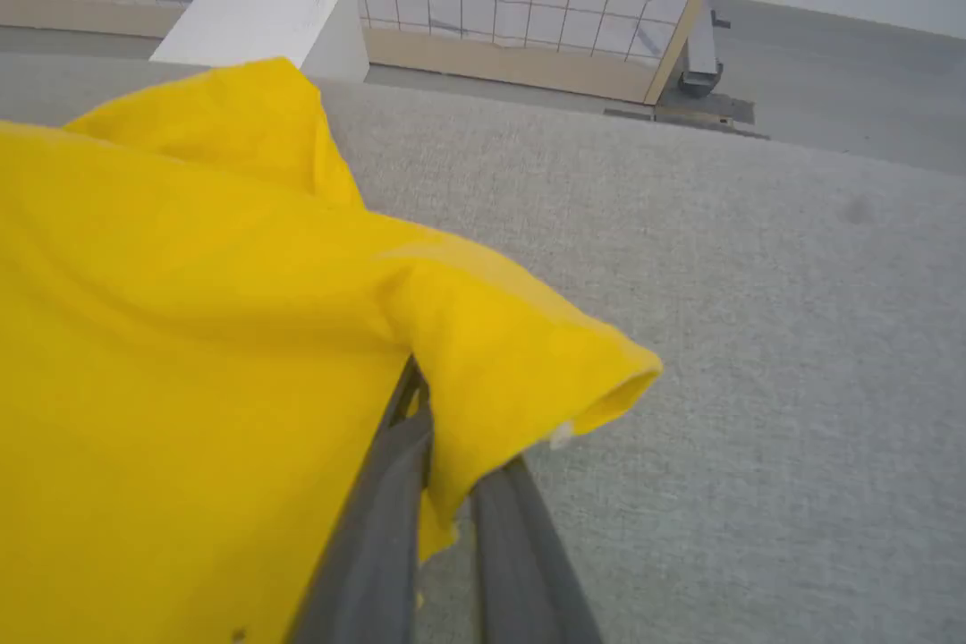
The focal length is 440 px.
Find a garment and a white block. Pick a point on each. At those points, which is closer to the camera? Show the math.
Garment: at (124, 358), depth ~ 16.2 cm
White block: at (258, 31), depth ~ 59.0 cm
Compare the depths: 16.2 < 59.0
Closer to the camera: garment
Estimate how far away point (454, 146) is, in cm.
21.3
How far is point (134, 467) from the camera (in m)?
0.146
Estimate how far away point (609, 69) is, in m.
0.620
